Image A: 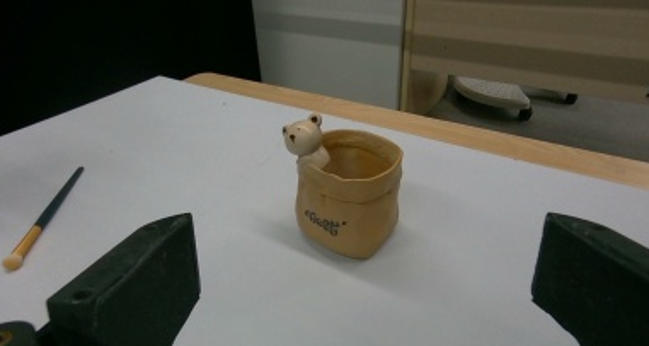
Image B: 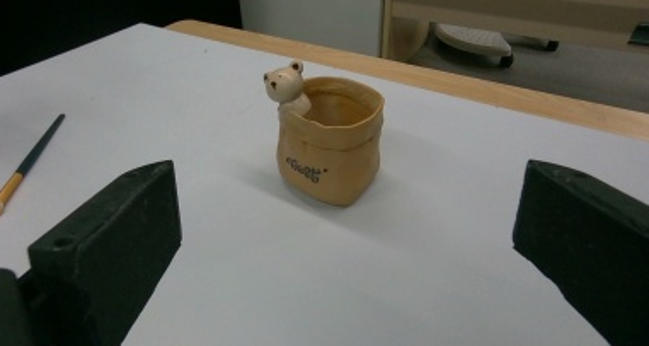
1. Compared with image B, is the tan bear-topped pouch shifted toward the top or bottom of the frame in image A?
bottom
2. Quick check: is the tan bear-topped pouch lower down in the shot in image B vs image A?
no
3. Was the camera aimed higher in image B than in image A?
no
